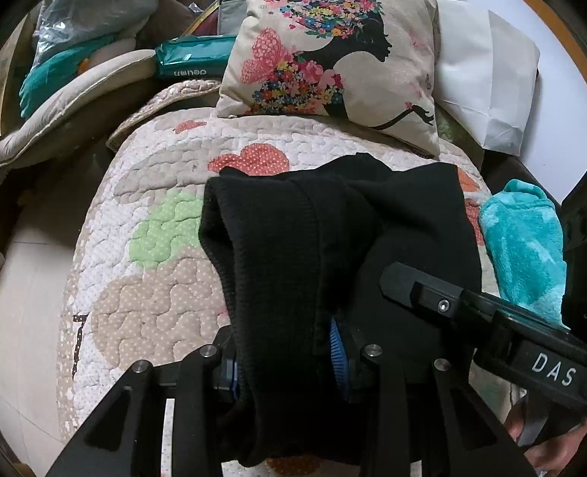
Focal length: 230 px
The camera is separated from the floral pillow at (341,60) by 9.9 in.
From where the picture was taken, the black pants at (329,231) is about 3.7 in away.
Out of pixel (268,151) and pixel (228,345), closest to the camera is pixel (228,345).
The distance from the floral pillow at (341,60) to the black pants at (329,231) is 11.6 in.
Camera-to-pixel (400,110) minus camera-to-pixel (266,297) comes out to 8.3 in.
